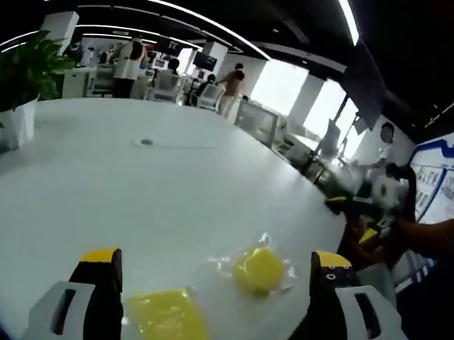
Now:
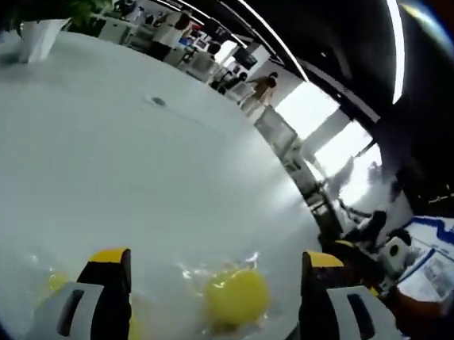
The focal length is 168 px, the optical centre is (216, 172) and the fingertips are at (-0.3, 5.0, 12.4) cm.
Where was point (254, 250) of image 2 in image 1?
[265, 231]
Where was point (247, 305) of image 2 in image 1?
[268, 274]
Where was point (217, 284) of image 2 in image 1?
[241, 263]
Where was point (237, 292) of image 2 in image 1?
[257, 265]
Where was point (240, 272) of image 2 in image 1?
[257, 250]
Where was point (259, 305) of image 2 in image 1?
[278, 272]
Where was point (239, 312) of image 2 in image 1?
[263, 282]
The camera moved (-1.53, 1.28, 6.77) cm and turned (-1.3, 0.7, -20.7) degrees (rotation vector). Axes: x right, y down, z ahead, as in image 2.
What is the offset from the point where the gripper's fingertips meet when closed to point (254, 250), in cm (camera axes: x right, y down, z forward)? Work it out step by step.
In image 1: (265, 231)
Lens distortion: small
With the camera's turn undone = (265, 231) rotated by (1.3, -0.7, 20.7) degrees = (239, 240)
Disparity in x = 239 - 254 = -15 px
Pixels from centre = 239 - 216 = 23 px
Depth = (focal length * move right - pixels from centre * move ahead) / disparity = (168 * (-1.53) - 23 * 6.77) / (-15) = (-257.04 - 155.71) / (-15) = -412.75 / (-15) = 27.5 cm
Right of the camera ~ 6.8 cm
Down from the camera ~ 14.0 cm
From the fingertips = (right, down, depth) - fingertips = (6.8, 14.0, 27.5) - (-0.3, 5.0, 12.4) = (7.1, 9.0, 15.1) cm
Would closing now pinch that exact spot? no
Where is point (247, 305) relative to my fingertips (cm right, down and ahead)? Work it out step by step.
In image 1: (268, 274)
Lens distortion: too large to triangulate
Depth ~ 14.8 cm
Right of the camera ~ 3.6 cm
Down from the camera ~ 15.6 cm
From the fingertips = (right, down, depth) - fingertips = (3.6, 15.6, 14.8) - (-0.3, 5.0, 12.4) = (3.9, 10.6, 2.4) cm
Would closing now pinch that exact spot? no
